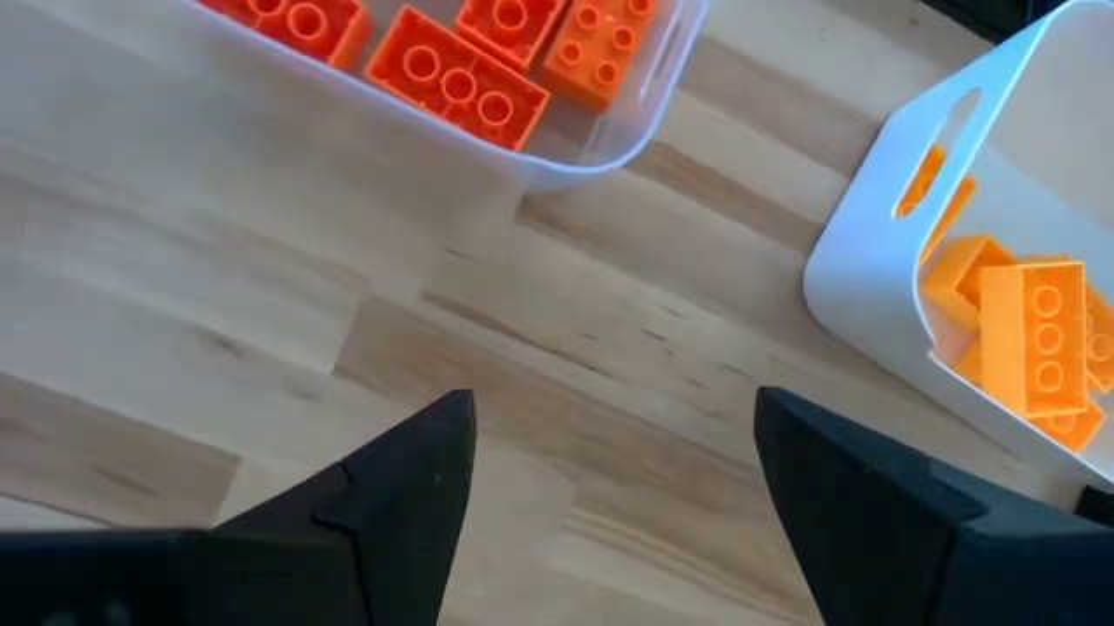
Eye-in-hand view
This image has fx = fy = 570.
> Reading the image from right to left, which do you come to first, the yellow-orange block located at (972, 253) or the orange block located at (427, 66)?
the yellow-orange block
> If this photo were cropped to just its left half, would most of the yellow-orange block located at (972, 253) survive the crop?
no
